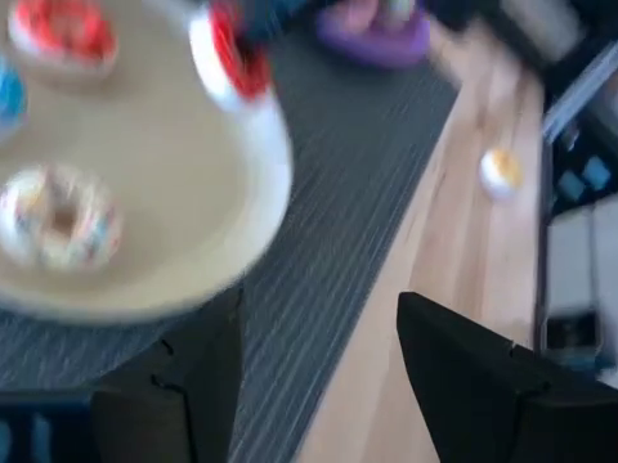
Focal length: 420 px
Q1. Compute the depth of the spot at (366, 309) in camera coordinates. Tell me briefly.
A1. Roughly 29.4 cm.

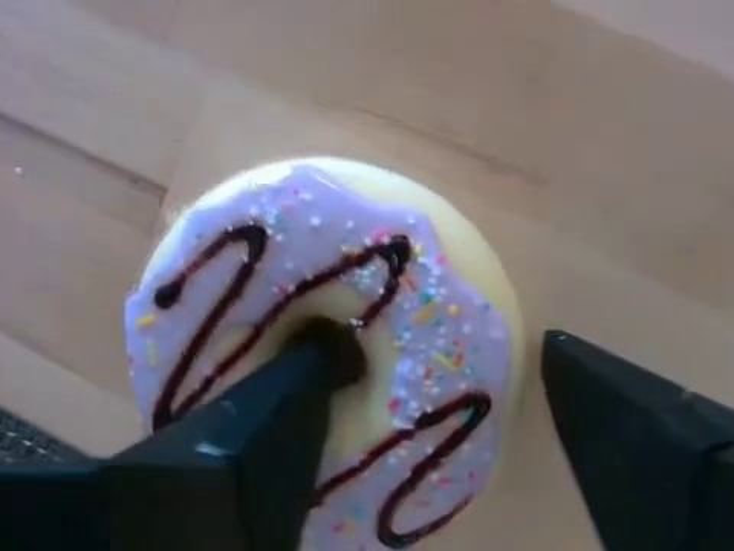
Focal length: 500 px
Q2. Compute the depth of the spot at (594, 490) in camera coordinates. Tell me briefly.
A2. Roughly 8.4 cm.

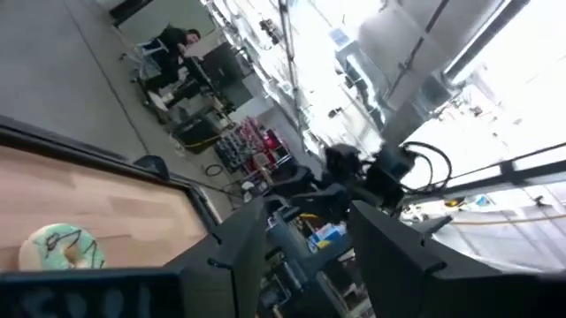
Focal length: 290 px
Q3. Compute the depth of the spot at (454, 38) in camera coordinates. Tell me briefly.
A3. Roughly 212.7 cm.

